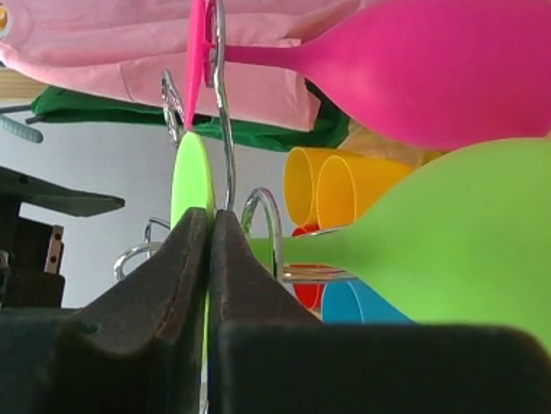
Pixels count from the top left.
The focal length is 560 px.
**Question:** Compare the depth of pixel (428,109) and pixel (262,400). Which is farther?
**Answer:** pixel (428,109)

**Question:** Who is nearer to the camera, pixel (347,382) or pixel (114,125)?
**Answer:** pixel (347,382)

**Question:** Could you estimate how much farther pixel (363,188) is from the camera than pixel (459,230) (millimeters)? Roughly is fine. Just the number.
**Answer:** 318

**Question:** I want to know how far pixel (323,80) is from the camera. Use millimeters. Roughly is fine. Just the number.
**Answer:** 266

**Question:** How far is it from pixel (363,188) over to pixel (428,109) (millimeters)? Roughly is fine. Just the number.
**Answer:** 231

